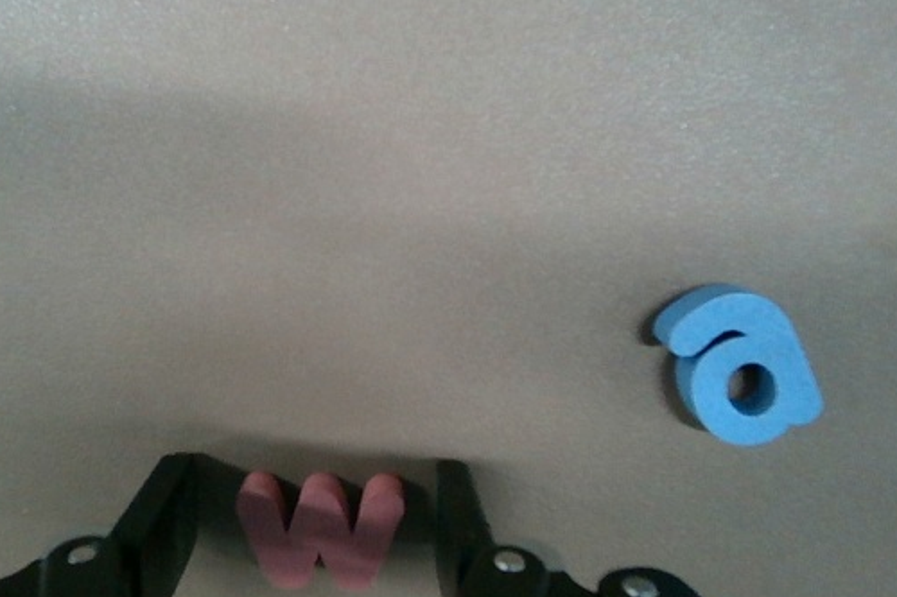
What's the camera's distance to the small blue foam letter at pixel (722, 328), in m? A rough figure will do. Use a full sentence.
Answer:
The distance between the lens and the small blue foam letter at pixel (722, 328) is 0.14 m.
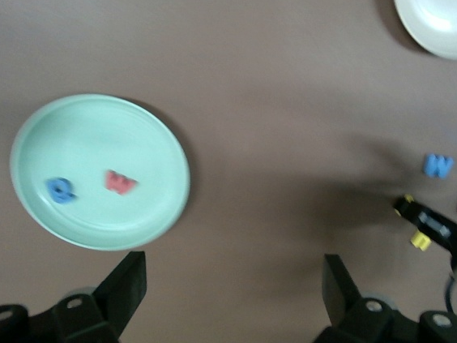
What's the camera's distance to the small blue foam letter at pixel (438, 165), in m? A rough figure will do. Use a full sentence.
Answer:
The distance between the lens and the small blue foam letter at pixel (438, 165) is 0.46 m.
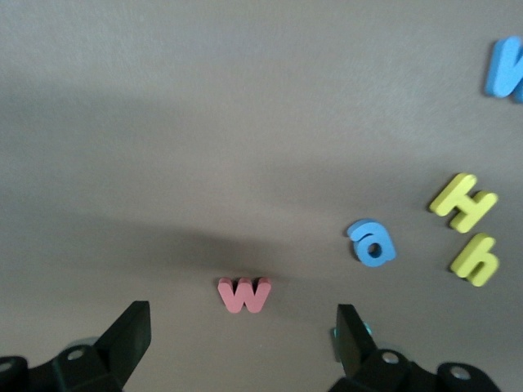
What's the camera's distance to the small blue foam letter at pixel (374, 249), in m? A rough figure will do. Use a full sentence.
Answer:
The distance between the lens and the small blue foam letter at pixel (374, 249) is 0.22 m.
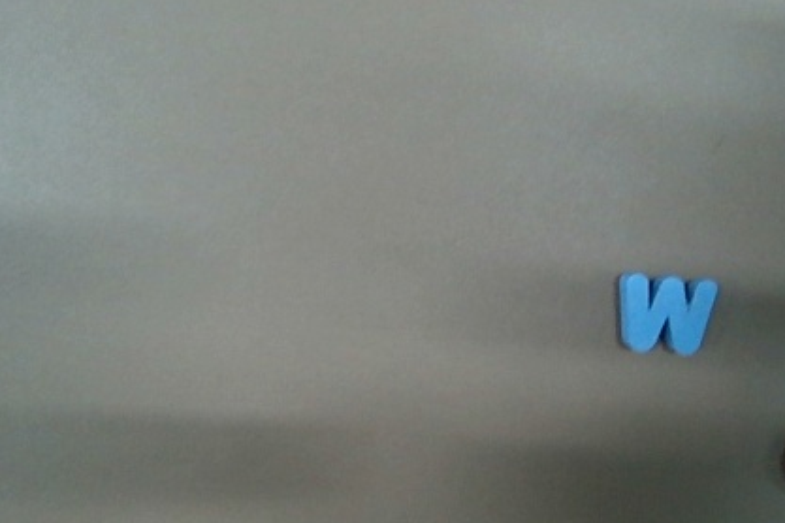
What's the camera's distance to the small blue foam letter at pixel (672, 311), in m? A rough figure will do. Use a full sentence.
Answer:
The distance between the lens and the small blue foam letter at pixel (672, 311) is 0.30 m.
